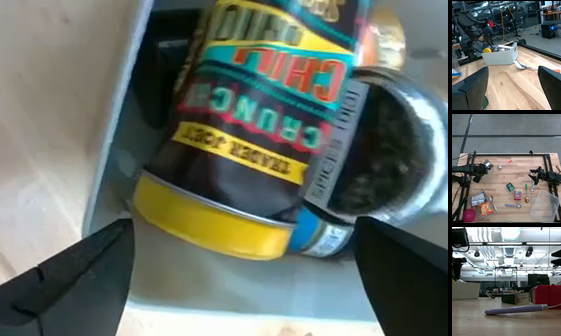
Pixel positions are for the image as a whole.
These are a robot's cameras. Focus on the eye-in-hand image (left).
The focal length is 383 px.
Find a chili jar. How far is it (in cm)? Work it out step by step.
Location: (271, 91)
Edge pixels: (186, 59), (332, 113)
Span in pixels = √((332 - 186)² + (113 - 59)²) = 156 px
True span ≈ 4.7 cm
Distance from the camera = focal length × true span / span in pixels = 383 × 4.7 / 156 = 11.5 cm
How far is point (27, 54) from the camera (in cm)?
16.0
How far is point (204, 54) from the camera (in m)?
0.11
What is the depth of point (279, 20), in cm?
10.4
